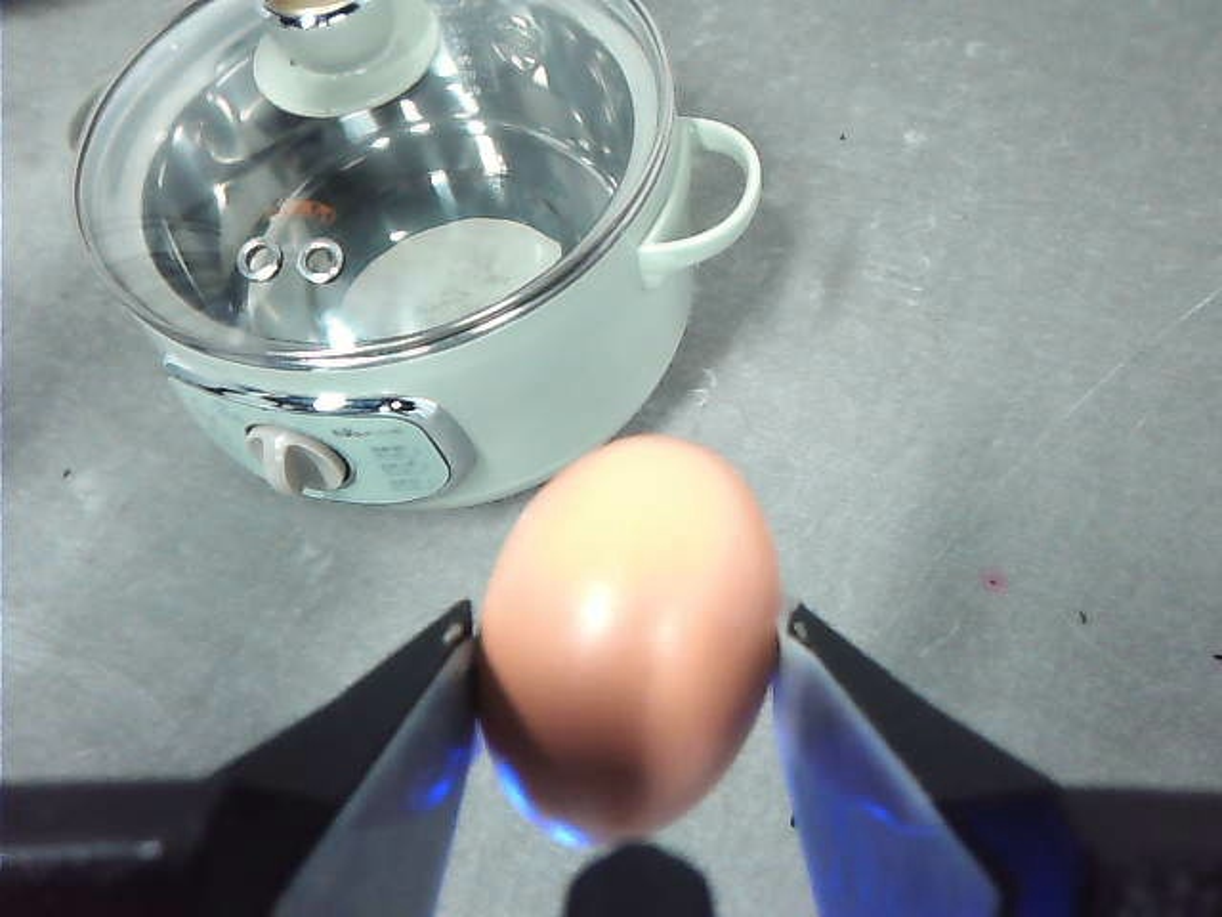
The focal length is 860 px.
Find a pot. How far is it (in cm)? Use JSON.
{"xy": [411, 249], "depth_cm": 46.5}
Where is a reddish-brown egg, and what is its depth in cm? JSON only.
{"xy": [631, 629], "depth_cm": 10.4}
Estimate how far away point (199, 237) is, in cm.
39.1
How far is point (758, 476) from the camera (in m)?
0.41
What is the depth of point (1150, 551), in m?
0.38
